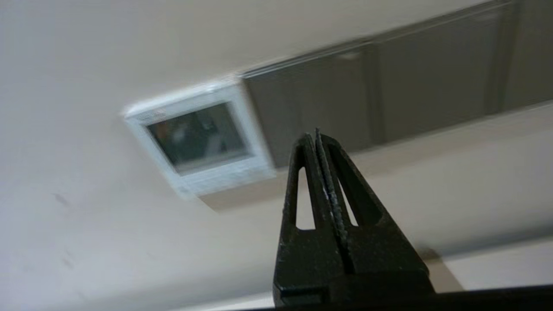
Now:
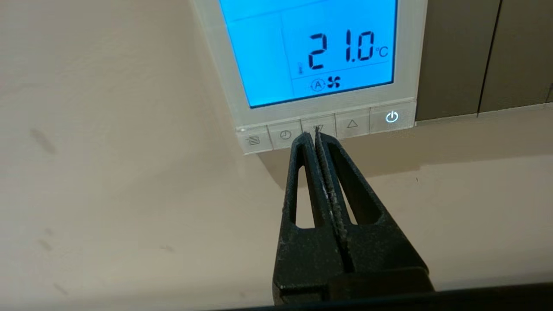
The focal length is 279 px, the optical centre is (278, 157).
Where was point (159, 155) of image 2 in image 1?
[139, 203]
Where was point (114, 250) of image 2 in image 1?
[117, 271]
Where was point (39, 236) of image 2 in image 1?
[61, 267]
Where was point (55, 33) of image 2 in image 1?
[61, 139]
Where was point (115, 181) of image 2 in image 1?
[111, 223]
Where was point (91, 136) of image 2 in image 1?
[91, 196]
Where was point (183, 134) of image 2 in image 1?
[153, 188]
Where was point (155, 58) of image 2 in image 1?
[126, 146]
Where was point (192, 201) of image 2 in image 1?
[168, 231]
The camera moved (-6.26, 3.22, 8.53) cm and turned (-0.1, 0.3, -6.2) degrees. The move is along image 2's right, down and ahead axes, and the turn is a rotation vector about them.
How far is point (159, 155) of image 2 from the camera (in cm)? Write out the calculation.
Same point in image 1: (139, 203)
Lens distortion: small
Without the rotation = (139, 203) rotated by (0.1, -0.3, 6.2) degrees = (133, 187)
Shift in y = 187 - 155 = 32 px
Pixels from centre = 187 - 157 = 30 px
Depth = (focal length * move down - pixels from centre * move ahead) / shift = (279 * 3.22 - 30 * 8.53) / 32 = (898.38 - 255.9) / 32 = 642.48 / 32 = 20.1 cm
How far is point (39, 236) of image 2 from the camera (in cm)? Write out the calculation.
Same point in image 1: (61, 267)
Lens distortion: small
Without the rotation = (61, 267) rotated by (0.1, -0.3, 6.2) degrees = (48, 243)
Shift in x = 48 - 39 = 9 px, too small to triangulate
Estimated depth ~ 25.0 cm
